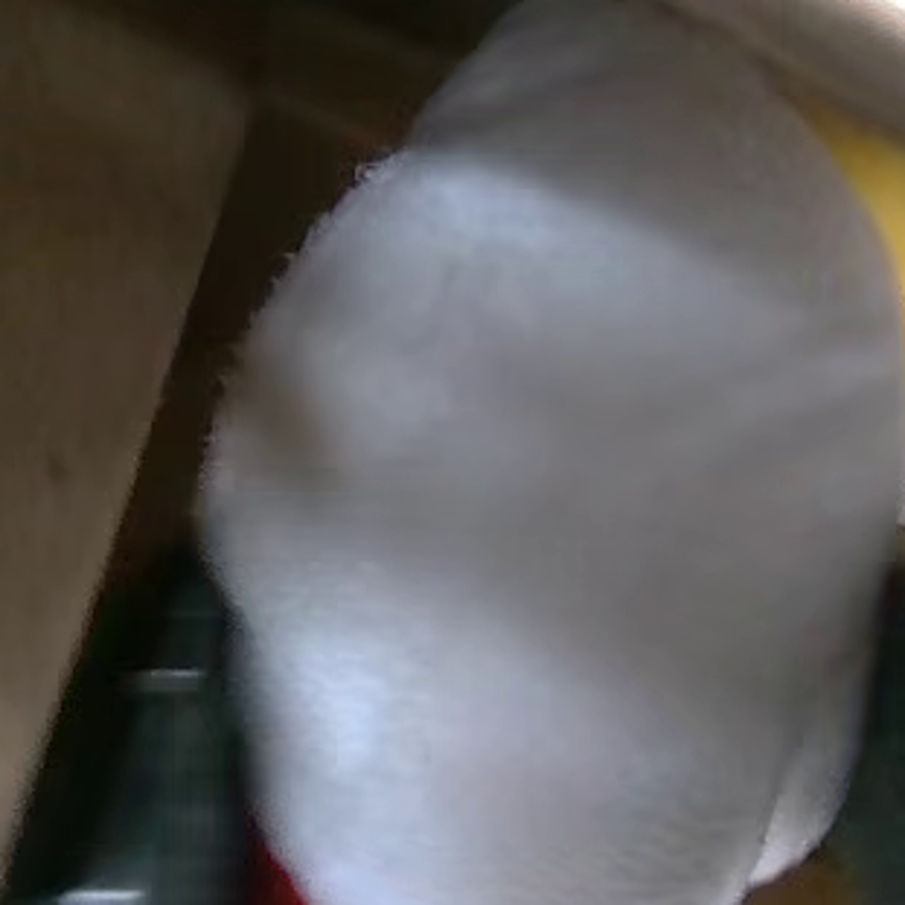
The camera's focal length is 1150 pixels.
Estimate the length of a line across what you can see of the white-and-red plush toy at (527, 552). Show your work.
Physical size ≈ 4.6 cm
Edges: (208, 552), (888, 552)
Size in pixels = 888 - 208 = 680 px
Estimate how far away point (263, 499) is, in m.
0.07
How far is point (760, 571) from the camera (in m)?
0.07
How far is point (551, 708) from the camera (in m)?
0.07
